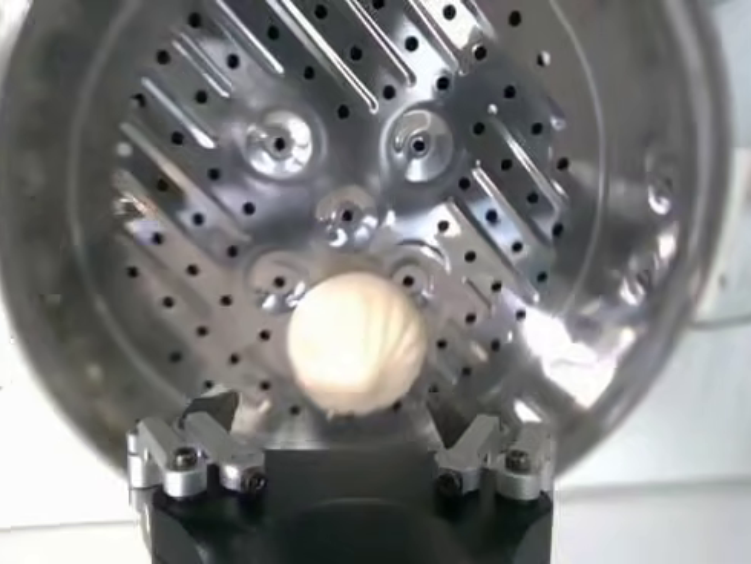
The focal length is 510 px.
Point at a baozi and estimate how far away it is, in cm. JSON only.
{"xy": [354, 345], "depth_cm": 25.3}
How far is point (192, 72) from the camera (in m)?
0.241
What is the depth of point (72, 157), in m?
0.237
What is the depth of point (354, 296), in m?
0.259
